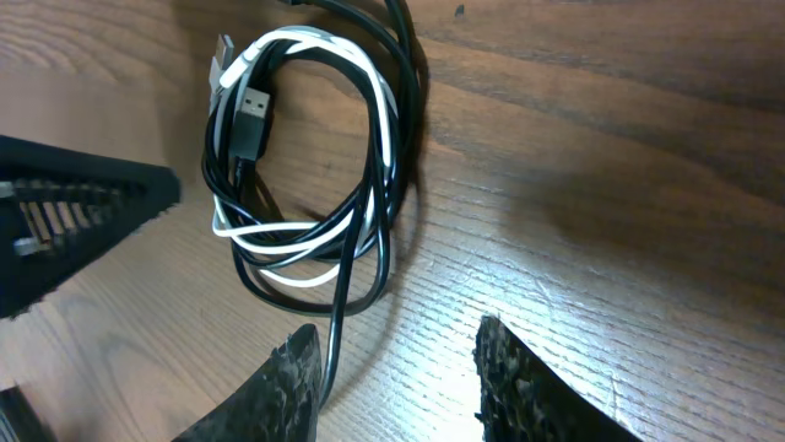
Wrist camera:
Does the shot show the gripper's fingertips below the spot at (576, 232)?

Yes.

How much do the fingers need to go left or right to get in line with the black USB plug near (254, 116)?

Something like 6.4 cm to the left.

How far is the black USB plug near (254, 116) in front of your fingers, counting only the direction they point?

Approx. 11.9 cm.

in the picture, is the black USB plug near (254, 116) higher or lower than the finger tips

The black USB plug near (254, 116) is higher in the picture.

